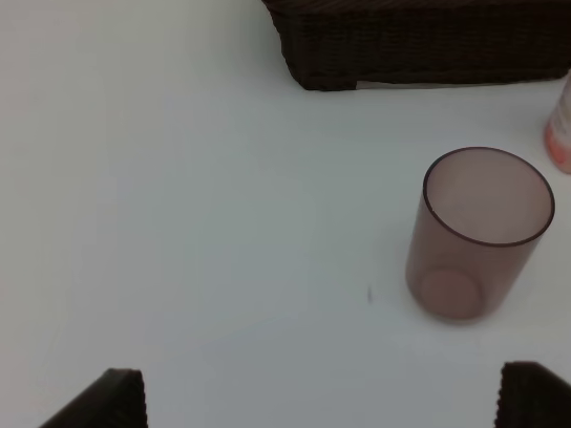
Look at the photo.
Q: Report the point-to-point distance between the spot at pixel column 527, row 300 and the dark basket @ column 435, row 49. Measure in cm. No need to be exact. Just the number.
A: 21
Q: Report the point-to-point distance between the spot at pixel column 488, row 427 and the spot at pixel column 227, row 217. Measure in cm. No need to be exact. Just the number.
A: 22
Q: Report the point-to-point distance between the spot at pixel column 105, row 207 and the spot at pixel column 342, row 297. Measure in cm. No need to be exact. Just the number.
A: 18
